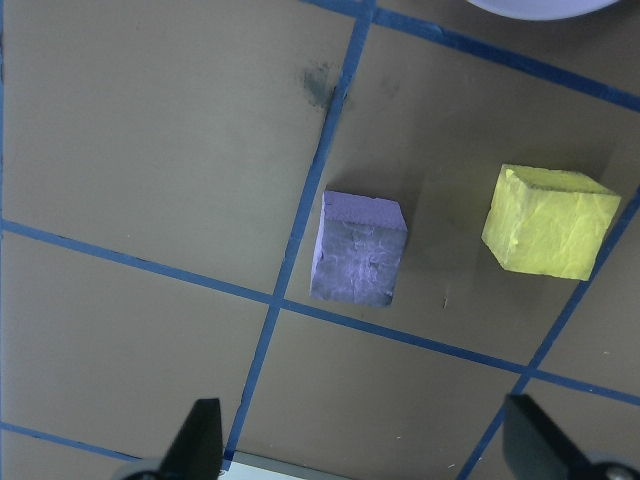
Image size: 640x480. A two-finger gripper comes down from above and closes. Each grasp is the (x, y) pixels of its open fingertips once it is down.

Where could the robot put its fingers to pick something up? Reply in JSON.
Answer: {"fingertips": [[304, 238], [408, 254]]}

